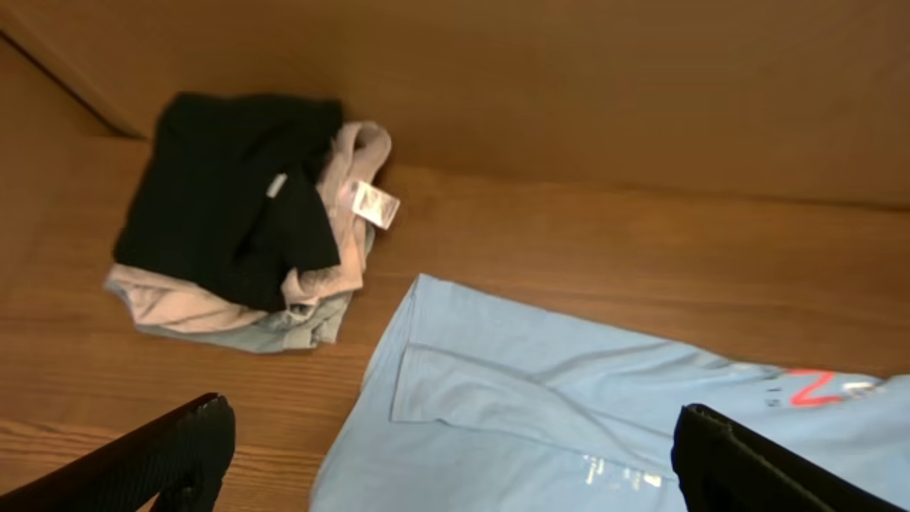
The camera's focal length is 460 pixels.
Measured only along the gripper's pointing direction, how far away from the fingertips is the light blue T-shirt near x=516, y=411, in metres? Approx. 0.32 m.
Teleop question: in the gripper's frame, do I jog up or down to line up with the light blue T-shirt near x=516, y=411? The gripper should go down.
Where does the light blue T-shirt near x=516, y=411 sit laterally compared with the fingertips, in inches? About 3 in right, I think.
